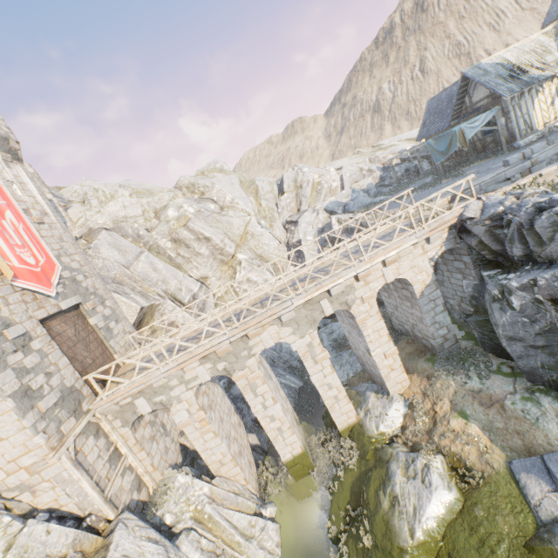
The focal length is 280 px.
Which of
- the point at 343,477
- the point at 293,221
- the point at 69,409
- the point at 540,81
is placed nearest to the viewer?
the point at 69,409

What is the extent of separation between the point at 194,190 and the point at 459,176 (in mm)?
25262

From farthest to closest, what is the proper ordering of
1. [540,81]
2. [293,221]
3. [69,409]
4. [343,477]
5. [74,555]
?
1. [293,221]
2. [540,81]
3. [343,477]
4. [69,409]
5. [74,555]

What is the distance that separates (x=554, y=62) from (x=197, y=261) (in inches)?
1198

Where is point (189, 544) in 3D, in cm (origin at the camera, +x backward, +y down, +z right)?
(-992, 944, -318)

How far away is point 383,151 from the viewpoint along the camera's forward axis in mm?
42281

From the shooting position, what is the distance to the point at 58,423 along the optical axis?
9.69m

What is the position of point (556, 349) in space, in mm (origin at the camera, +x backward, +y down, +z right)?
(-9609, 2417, 9564)

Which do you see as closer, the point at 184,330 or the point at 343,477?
the point at 343,477

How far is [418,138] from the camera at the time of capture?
91.4 ft

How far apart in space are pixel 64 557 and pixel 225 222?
24.7m

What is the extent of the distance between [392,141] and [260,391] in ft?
146

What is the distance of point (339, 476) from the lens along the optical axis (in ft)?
39.7

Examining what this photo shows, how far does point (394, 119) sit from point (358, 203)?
6549 cm

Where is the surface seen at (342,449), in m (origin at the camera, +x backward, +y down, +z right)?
(-13.20, 8.07, 2.99)

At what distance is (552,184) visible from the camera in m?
9.91

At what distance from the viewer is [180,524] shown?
1072 centimetres

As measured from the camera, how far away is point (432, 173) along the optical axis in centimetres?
2681

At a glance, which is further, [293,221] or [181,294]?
[293,221]

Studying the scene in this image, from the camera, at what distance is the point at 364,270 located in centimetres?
1197

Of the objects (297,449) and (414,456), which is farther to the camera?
(297,449)

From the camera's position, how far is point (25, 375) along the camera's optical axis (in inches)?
371

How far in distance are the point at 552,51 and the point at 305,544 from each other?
3306 centimetres
